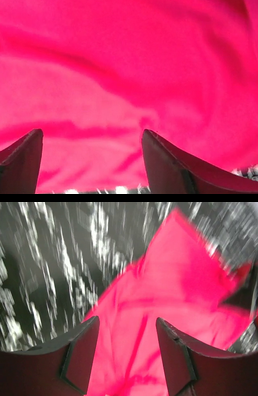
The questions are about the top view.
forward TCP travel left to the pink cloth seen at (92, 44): 4.0 inches
